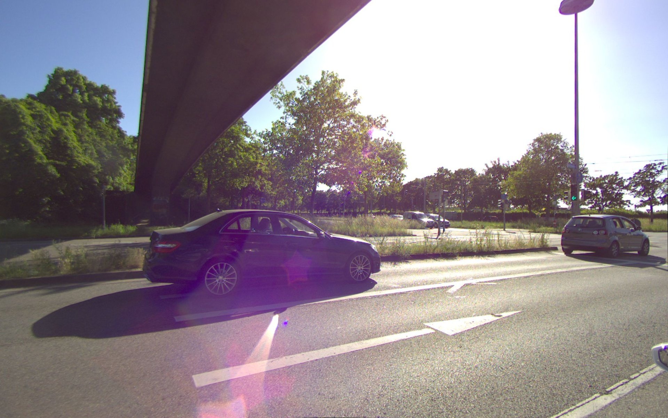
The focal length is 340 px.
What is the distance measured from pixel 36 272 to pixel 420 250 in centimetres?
993

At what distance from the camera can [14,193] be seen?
75.3ft

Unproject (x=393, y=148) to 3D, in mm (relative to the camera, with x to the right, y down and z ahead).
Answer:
(5672, -6053, 34117)

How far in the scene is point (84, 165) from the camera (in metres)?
24.1

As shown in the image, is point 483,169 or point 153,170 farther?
point 483,169

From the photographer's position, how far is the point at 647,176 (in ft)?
197

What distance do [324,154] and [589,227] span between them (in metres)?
16.5

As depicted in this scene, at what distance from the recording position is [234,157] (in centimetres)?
3018

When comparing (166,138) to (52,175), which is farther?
(52,175)

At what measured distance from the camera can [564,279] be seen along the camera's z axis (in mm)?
7562

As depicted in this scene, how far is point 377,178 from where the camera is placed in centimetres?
3638

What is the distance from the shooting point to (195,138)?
21.2 meters

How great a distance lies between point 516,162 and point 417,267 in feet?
173

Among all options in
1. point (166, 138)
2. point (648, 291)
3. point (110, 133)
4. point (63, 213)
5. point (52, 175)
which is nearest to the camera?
point (648, 291)

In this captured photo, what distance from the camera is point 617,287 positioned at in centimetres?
684

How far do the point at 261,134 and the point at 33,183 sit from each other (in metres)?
14.5

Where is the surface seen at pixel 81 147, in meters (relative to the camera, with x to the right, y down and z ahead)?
(-19.36, -4.66, 26.05)

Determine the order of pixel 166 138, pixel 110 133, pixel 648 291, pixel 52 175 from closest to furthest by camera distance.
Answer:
pixel 648 291, pixel 166 138, pixel 52 175, pixel 110 133

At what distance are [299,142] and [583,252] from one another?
15.2m

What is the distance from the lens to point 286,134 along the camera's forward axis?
2150cm

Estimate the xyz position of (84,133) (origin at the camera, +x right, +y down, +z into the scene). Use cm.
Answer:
(-2154, -641, 2922)

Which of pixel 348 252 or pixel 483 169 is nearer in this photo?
pixel 348 252

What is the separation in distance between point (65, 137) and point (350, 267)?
27.0 metres
